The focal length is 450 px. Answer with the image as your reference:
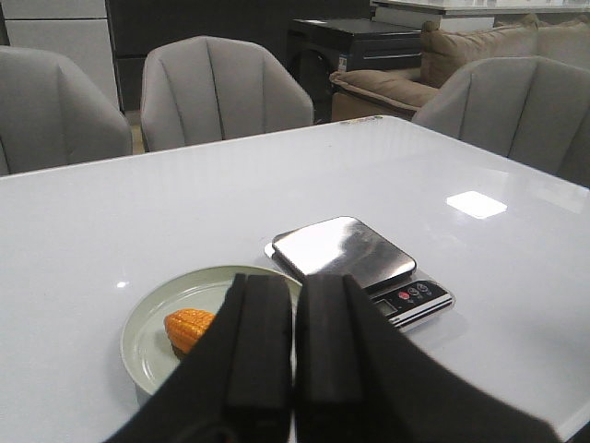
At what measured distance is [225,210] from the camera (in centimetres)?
71.4

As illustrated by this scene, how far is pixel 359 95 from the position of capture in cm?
194.8

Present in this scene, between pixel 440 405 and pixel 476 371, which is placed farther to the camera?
pixel 476 371

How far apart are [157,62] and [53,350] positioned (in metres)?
0.90

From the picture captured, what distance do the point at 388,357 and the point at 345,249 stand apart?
0.48m

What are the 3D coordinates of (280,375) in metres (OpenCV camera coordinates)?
(-0.003, 0.030, 0.077)

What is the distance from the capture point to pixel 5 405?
0.39 m

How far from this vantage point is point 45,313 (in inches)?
19.50

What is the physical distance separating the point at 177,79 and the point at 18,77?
360mm

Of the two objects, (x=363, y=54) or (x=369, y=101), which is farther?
(x=363, y=54)

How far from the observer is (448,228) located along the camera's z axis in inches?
27.16

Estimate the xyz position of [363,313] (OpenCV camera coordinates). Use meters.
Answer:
(0.014, 0.024, 0.095)

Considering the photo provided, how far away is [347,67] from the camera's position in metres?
2.14

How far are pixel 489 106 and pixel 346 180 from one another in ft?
1.88

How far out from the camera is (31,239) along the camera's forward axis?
0.62 m

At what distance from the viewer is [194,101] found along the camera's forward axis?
124.1cm

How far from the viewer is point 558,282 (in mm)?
579

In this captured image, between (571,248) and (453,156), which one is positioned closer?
(571,248)

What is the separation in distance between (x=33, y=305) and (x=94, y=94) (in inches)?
26.89

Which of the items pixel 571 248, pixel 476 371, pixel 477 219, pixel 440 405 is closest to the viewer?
pixel 440 405

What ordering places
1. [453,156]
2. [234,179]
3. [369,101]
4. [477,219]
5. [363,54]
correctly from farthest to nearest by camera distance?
[363,54], [369,101], [453,156], [234,179], [477,219]

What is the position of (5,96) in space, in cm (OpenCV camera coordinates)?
(-64.5, -23.3, 101.5)

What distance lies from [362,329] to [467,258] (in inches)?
22.79
